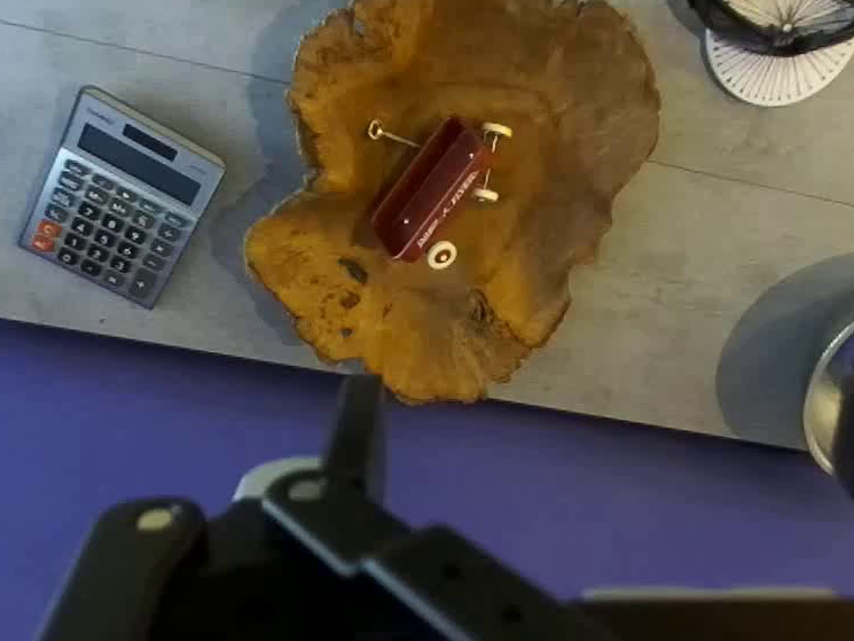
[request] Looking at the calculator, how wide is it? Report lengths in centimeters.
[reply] 10.3 centimetres
